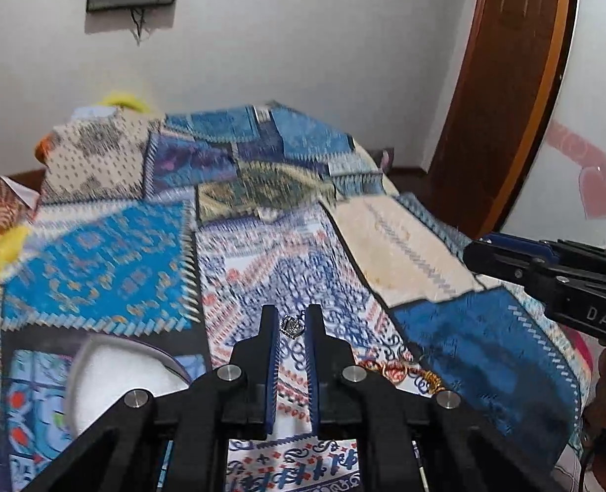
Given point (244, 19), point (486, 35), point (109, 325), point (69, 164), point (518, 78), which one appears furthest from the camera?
point (486, 35)

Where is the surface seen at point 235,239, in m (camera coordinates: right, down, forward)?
(-0.079, -0.008, 0.349)

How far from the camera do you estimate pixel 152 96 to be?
116.7 centimetres

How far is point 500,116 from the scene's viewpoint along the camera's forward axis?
57.73 inches

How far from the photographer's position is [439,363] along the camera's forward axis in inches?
8.27

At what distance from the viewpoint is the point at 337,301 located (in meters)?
0.254

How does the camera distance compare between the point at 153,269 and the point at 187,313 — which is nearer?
the point at 187,313

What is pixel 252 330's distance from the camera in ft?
0.802

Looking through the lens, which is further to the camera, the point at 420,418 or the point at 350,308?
the point at 350,308

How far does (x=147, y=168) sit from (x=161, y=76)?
36.09 inches

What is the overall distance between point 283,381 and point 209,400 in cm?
13.6

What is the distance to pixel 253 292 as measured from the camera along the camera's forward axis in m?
0.289

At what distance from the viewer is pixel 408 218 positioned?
44.9 centimetres

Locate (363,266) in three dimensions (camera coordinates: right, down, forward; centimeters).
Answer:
(6.3, 2.1, 31.3)

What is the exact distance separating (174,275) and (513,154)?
73.53 inches

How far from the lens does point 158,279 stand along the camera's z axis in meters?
0.281

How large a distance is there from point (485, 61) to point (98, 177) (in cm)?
219.2
